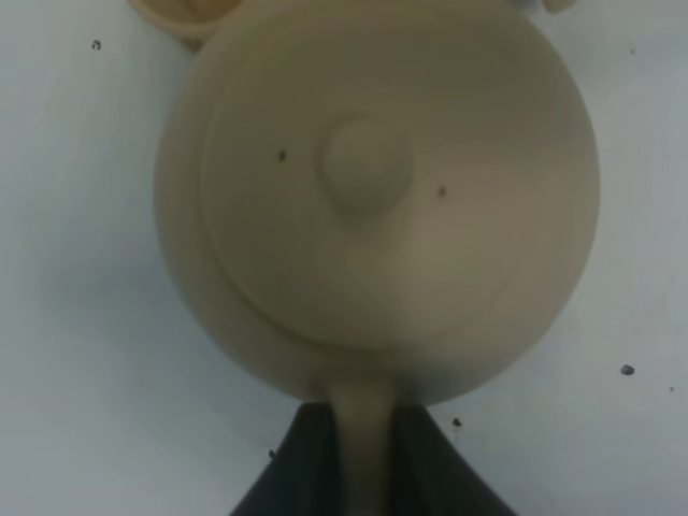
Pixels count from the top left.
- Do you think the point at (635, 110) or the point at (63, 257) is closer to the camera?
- The point at (635, 110)
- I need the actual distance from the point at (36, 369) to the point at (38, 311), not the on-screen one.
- Approximately 2.7 cm
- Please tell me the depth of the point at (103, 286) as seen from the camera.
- Approximately 26.5 cm
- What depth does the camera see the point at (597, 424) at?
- Approximately 21.5 cm
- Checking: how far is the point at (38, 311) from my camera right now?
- Approximately 27.9 cm
